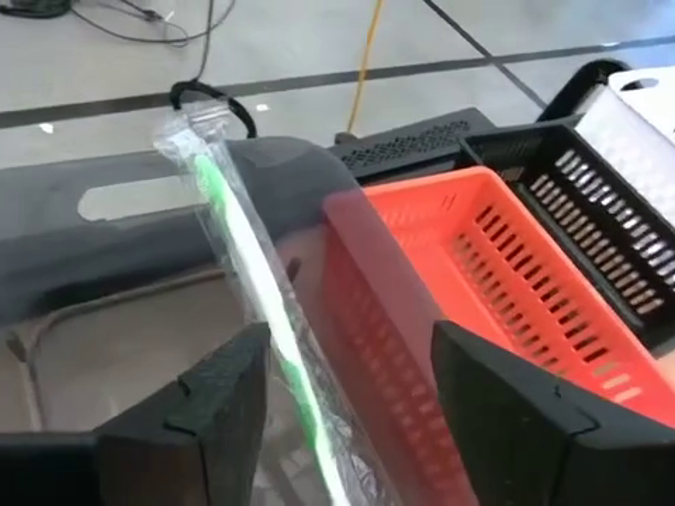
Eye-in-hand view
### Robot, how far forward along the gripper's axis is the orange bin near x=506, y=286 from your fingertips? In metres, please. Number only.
0.135

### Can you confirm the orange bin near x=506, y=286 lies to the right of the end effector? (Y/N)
Y

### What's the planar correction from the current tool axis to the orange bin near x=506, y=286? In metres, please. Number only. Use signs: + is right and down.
[0.101, 0.045]

